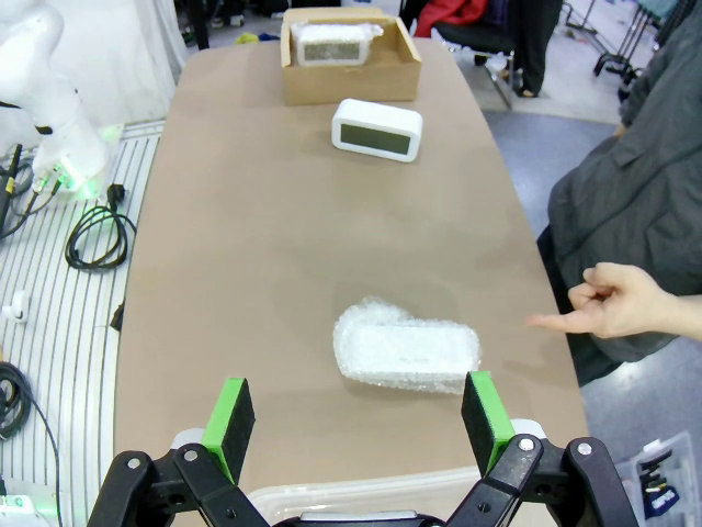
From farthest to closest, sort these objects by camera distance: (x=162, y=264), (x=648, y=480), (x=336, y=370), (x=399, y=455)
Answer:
(x=648, y=480) → (x=162, y=264) → (x=336, y=370) → (x=399, y=455)

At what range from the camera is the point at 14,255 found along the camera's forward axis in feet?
2.18

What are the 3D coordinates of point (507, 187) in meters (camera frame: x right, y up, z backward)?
(0.256, 0.136, -0.610)

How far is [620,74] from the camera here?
2492 millimetres

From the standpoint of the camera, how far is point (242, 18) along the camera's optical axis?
240.2 cm

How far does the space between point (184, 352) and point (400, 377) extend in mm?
267

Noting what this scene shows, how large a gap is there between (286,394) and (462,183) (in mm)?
410

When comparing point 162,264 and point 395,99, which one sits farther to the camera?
point 395,99

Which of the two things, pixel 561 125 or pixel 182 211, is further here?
pixel 561 125

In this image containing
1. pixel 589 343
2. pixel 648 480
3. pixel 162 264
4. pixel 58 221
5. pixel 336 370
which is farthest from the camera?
pixel 648 480

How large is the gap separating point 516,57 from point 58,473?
2.71 meters

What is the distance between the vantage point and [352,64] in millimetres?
738

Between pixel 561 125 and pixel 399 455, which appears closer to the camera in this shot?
pixel 399 455

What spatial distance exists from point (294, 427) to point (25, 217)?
0.74 meters

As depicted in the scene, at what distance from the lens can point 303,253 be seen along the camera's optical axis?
1.758 ft

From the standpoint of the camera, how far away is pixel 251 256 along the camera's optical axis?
1.740 feet

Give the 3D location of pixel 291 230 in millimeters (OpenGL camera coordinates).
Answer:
(-83, 56, -552)

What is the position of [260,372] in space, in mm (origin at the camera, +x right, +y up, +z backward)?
(-107, -121, -456)

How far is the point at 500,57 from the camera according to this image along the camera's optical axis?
2414 millimetres

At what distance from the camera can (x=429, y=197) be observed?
59.1 centimetres

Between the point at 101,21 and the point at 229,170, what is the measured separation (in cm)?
145.9

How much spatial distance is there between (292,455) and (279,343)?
136mm

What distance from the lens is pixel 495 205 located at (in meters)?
0.59
